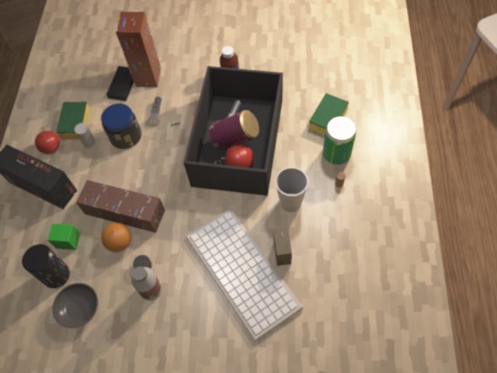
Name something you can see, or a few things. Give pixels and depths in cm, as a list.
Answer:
- jar [121, 126]: 132.6 cm
- cup [291, 186]: 128.9 cm

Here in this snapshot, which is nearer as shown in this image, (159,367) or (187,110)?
(159,367)

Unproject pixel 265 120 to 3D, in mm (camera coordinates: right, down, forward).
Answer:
(48, -181, 1427)

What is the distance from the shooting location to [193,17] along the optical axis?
163.0 centimetres

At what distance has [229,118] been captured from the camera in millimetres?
1303

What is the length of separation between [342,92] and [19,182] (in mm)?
883

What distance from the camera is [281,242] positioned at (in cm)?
118.3

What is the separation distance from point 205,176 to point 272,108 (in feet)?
1.000

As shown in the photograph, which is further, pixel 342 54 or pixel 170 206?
pixel 342 54

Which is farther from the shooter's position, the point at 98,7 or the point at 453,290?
the point at 453,290

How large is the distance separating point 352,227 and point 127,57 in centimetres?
73.7

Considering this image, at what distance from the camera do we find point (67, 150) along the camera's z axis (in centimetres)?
141.6

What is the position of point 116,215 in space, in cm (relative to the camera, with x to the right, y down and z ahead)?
(-31.6, 7.0, 125.7)

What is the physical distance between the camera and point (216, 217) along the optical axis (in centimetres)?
128.2

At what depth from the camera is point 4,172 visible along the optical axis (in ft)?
4.254

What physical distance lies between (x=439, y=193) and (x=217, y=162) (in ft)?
3.357

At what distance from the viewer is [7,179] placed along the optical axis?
1.347 metres

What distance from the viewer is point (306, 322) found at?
1.164 metres
